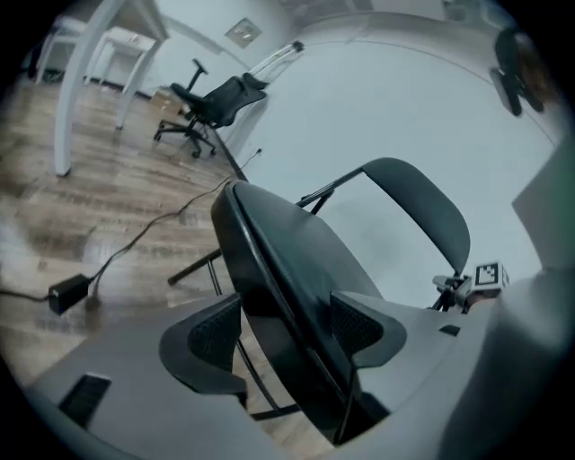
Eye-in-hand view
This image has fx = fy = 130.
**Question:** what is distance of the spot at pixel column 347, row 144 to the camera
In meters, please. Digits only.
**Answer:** 0.715

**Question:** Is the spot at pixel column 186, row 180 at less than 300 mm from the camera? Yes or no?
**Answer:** No.

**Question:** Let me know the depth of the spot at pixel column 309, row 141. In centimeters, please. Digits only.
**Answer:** 87.7

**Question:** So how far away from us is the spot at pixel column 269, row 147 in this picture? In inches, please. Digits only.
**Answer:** 43.7

